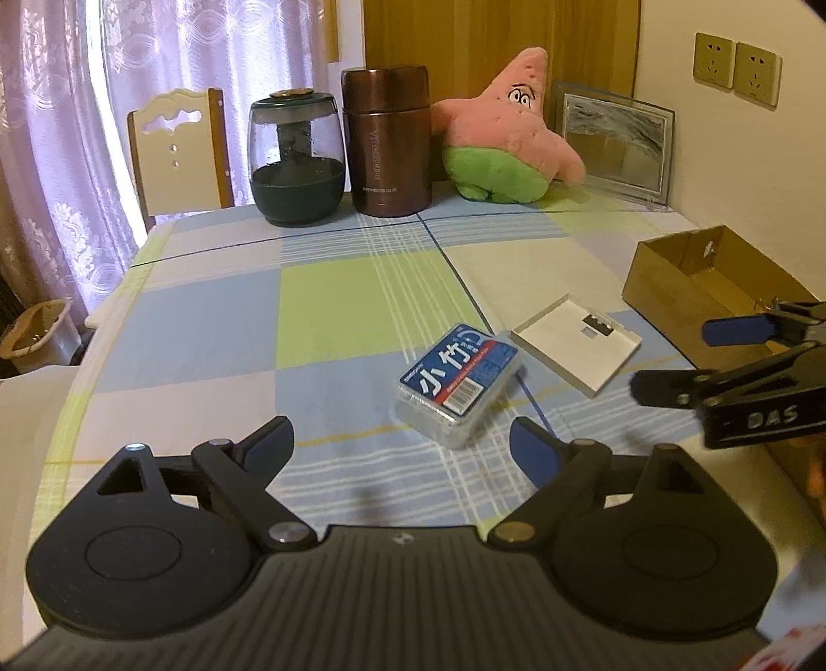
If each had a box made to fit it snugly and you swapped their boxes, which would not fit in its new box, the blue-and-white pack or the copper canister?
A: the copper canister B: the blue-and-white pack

A

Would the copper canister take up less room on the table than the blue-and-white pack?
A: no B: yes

A

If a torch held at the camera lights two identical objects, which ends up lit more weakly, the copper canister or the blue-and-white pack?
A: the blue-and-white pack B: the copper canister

B

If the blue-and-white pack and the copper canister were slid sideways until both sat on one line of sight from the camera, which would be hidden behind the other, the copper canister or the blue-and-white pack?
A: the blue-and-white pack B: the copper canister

B

